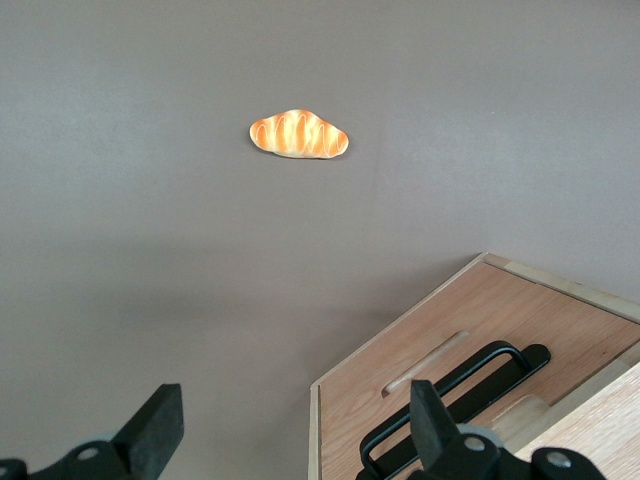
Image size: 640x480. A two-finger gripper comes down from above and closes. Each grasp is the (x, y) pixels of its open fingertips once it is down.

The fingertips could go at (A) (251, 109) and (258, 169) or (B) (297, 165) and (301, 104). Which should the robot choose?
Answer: B

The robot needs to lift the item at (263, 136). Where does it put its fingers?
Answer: [[299, 164], [300, 104]]

